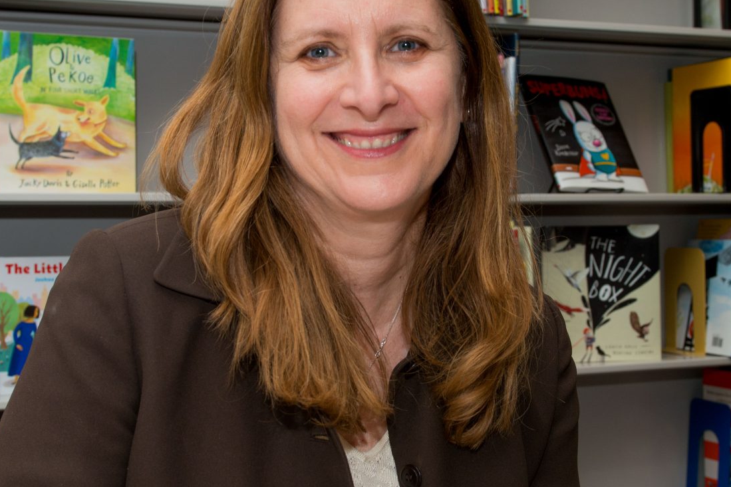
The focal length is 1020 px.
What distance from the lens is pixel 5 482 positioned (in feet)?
3.22

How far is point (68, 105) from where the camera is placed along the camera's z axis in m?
2.19

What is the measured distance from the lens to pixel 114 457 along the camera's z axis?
106 cm

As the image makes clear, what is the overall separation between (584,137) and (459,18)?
1414 millimetres

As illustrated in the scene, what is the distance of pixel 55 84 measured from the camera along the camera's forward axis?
7.16 feet

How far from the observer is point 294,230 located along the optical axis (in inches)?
48.6

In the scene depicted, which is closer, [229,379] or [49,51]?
[229,379]

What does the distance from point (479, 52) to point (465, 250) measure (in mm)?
258

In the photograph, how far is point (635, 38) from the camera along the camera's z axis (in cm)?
267

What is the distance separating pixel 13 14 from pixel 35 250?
1.80ft

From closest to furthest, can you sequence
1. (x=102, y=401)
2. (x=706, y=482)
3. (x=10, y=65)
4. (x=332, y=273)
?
(x=102, y=401) < (x=332, y=273) < (x=10, y=65) < (x=706, y=482)

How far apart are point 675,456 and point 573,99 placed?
1102 millimetres

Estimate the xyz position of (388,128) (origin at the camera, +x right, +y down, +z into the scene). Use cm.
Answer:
(3, -13, 119)

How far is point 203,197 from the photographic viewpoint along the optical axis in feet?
3.98

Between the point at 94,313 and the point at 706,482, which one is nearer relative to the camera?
the point at 94,313

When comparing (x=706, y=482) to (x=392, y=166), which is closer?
(x=392, y=166)

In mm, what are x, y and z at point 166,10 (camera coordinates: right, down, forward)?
(-450, -530, 2333)

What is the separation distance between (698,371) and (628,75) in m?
0.89

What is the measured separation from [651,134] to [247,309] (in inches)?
82.4

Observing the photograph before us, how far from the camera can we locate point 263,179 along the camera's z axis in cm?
121

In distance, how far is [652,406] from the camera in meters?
2.94

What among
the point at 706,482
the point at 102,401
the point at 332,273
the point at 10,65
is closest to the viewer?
the point at 102,401

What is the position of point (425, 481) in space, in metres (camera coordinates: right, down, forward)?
(0.07, 0.27, 1.17)
